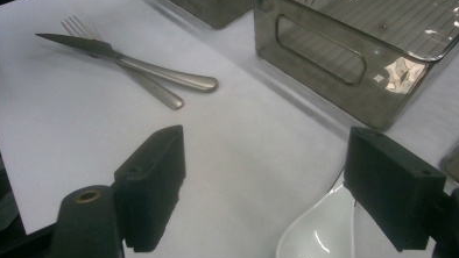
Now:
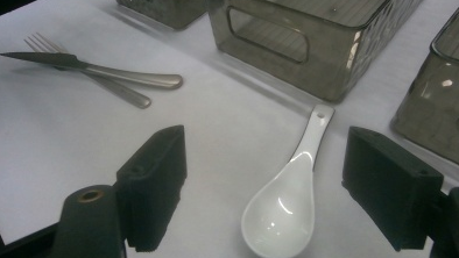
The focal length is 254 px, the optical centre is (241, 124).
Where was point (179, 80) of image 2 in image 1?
[215, 84]
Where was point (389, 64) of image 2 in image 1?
[442, 94]
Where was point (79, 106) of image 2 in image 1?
[110, 98]
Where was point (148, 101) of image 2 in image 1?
[181, 103]
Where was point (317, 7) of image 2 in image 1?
[365, 21]
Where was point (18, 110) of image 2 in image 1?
[48, 95]
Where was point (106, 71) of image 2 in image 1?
[140, 65]
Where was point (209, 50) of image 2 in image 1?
[247, 54]
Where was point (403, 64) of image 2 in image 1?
[458, 96]
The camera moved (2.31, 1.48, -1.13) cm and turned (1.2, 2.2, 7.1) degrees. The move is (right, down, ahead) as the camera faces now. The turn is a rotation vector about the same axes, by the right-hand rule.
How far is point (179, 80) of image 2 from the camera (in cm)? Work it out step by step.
Same point in image 1: (215, 84)
Lens distortion: small
Corrected for the turn = (215, 84) rotated by (-1.2, -2.2, -7.1) degrees = (201, 93)
Parallax in x = 201 - 179 = 22 px
Pixels from centre = 201 - 241 = -40 px
Depth = (focal length * move right - pixels from centre * move ahead) / parallax = (254 * 2.31 - (-40) * (-1.13)) / 22 = (586.74 - 45.2) / 22 = 541.54 / 22 = 24.6 cm
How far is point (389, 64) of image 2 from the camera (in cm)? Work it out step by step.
Same point in image 1: (442, 94)
Lens distortion: small
Corrected for the turn = (442, 94) rotated by (-1.2, -2.2, -7.1) degrees = (421, 77)
Parallax in x = 421 - 389 = 32 px
Pixels from centre = 421 - 241 = 180 px
Depth = (focal length * move right - pixels from centre * move ahead) / parallax = (254 * 2.31 - 180 * (-1.13)) / 32 = (586.74 - (-203.4)) / 32 = 790.14 / 32 = 24.7 cm
